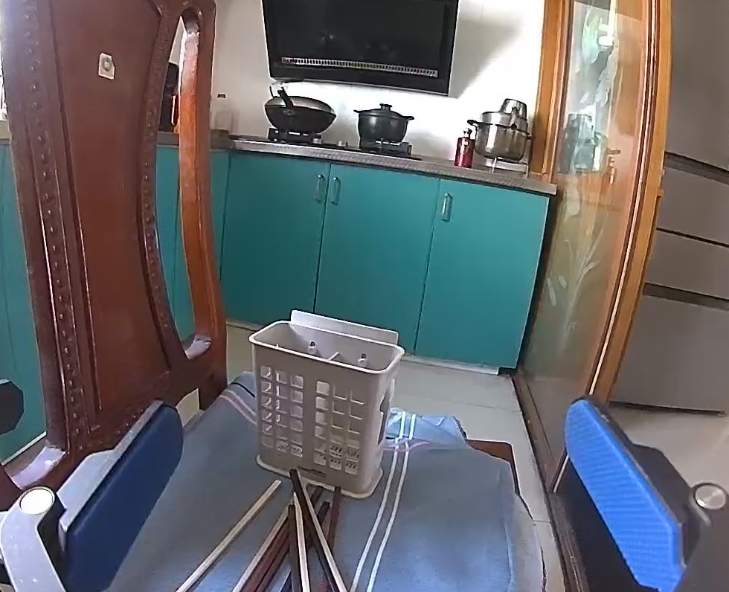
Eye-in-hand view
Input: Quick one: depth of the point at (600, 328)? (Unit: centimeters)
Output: From the lens, the point at (600, 328) is about 99.7 cm away.
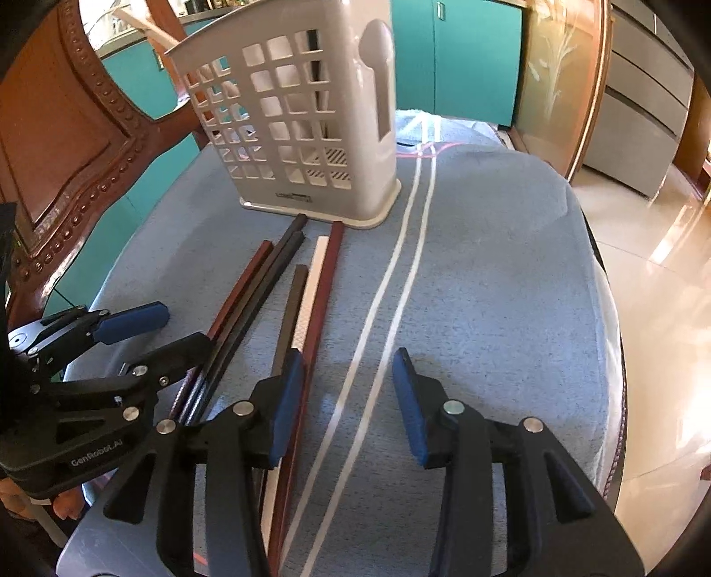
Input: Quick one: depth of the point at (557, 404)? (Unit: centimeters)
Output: From the lens, the point at (557, 404) is about 9.5 cm away.
